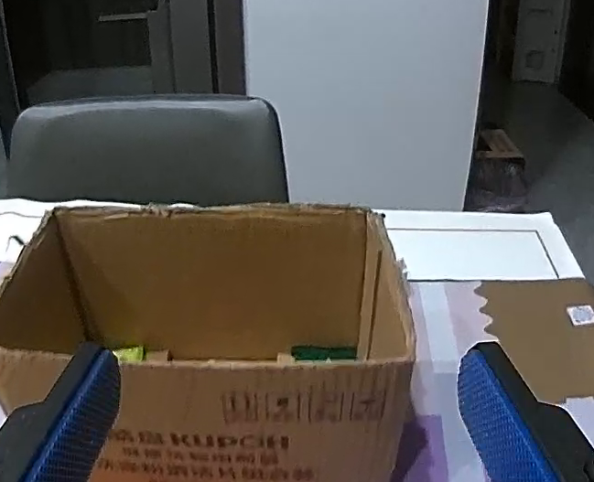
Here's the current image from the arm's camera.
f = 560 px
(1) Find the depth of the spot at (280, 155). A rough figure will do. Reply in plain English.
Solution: Measured from the camera, the spot at (280, 155) is 0.7 meters away.
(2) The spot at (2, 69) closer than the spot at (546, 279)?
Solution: No.
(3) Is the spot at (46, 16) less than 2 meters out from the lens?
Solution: No.
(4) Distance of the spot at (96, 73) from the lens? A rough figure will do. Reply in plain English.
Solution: The spot at (96, 73) appears at a camera distance of 3.3 meters.
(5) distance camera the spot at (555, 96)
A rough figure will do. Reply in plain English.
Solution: The camera sees the spot at (555, 96) at a depth of 3.1 meters.
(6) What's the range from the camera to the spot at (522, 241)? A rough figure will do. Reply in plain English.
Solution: The depth at the spot at (522, 241) is 0.6 meters.
